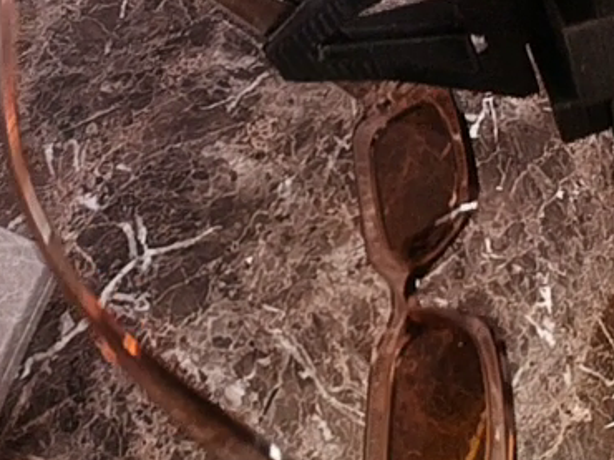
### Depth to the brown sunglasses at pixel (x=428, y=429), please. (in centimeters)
It's 12.8 centimeters away.

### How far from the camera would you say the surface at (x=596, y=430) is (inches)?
12.7 inches from the camera.

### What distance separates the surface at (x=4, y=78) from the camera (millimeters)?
About 342 millimeters.

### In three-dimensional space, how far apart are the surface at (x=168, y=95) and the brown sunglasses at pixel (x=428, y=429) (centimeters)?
About 30.3 centimeters.

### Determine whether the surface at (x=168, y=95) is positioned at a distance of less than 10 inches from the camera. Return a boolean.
false

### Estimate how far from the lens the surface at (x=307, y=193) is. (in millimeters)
358 millimeters or so.

